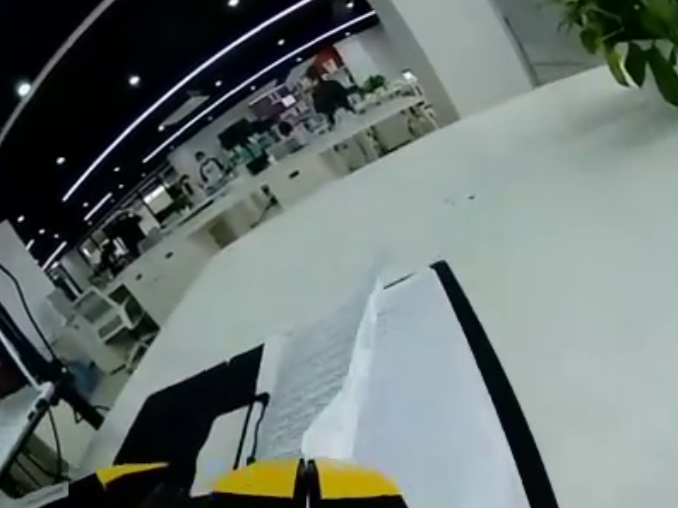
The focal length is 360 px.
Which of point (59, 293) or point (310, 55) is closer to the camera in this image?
point (59, 293)

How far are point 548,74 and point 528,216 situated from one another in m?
3.358

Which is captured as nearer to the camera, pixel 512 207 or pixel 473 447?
pixel 473 447

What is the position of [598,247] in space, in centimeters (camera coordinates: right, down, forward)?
(24.0, -1.5, 27.2)

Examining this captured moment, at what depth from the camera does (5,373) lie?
1.265 ft

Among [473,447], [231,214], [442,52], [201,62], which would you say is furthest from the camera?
[201,62]

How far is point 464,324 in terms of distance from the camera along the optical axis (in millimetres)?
288

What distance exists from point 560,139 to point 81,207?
644.5 cm

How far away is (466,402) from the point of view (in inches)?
8.27

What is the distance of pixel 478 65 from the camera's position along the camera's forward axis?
2.343 metres

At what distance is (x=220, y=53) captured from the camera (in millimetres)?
4418

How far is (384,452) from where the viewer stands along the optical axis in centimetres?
20.8

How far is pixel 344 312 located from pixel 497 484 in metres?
0.267

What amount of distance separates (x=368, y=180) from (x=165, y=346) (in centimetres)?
61.1

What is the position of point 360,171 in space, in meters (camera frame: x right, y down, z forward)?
(0.064, -0.237, 1.021)

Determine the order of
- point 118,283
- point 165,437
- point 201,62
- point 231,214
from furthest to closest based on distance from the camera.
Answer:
point 201,62 → point 231,214 → point 118,283 → point 165,437

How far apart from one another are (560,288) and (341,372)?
20.4 cm

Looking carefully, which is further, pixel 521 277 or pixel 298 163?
pixel 298 163

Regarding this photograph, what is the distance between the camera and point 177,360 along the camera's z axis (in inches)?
22.10

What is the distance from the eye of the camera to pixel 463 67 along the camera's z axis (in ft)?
7.736

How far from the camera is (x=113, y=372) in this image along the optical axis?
2.895 m

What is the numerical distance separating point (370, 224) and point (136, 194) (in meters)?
5.885

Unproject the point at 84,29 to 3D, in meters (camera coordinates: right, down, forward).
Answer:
(-1.807, -1.801, 1.825)
